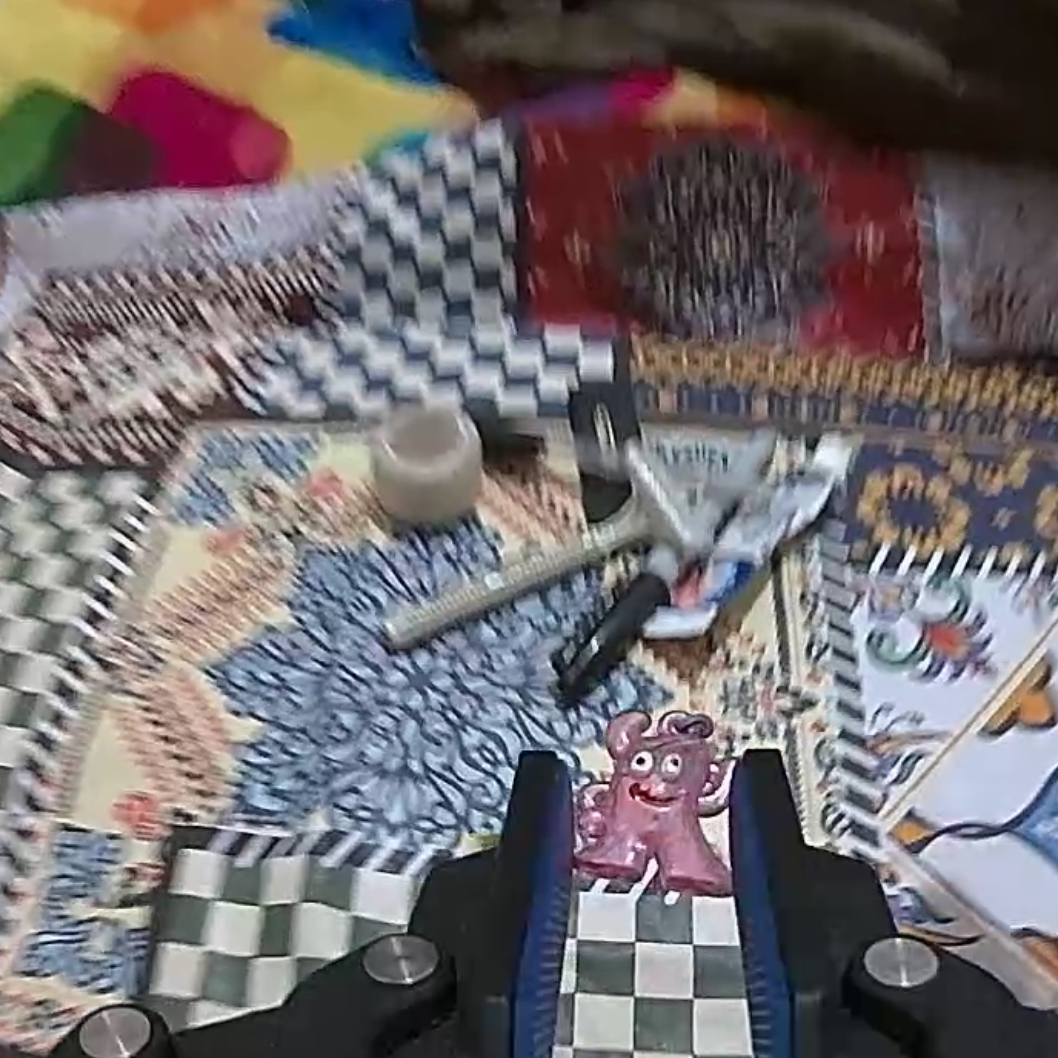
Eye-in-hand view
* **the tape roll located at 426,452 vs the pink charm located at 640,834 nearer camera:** the pink charm
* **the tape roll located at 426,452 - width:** 3.7 cm
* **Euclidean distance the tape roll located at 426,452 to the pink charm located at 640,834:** 15.0 cm
